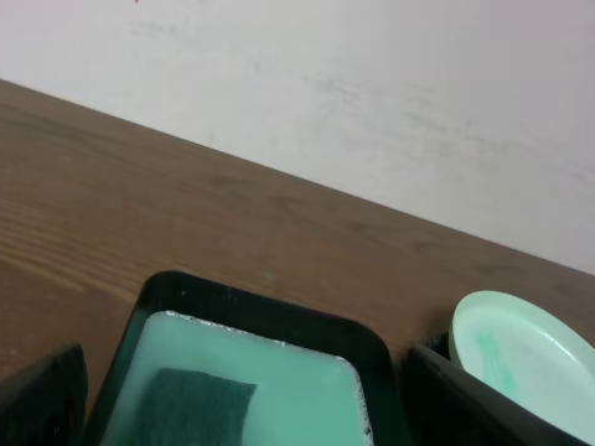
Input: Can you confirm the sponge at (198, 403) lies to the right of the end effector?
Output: no
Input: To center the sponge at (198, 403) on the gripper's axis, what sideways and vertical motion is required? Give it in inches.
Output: left 1.1 inches, then down 5.7 inches
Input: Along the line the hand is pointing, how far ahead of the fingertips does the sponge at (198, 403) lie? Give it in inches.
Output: 4.3 inches
